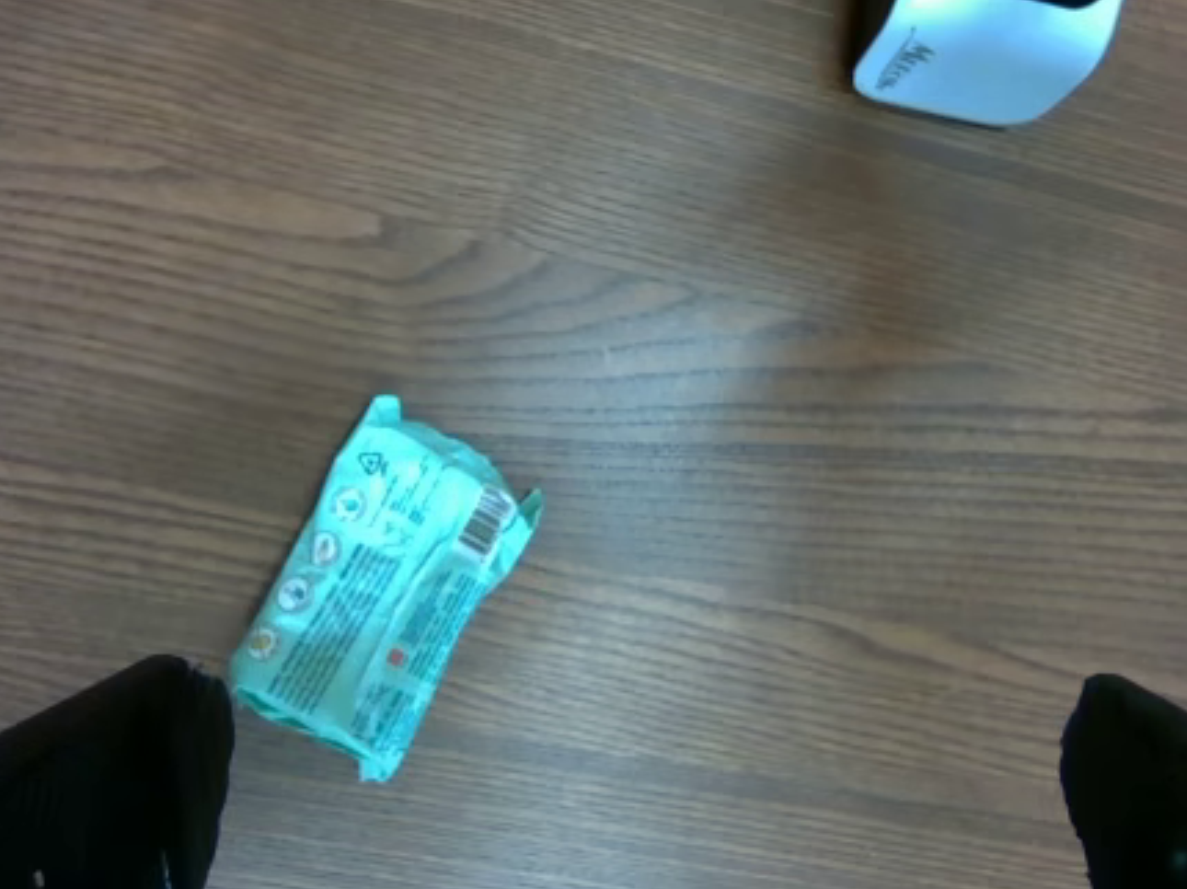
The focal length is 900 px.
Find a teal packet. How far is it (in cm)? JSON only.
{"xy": [418, 531], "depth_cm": 33.4}
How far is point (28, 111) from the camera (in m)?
0.336
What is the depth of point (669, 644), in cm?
36.6
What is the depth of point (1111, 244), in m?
0.409
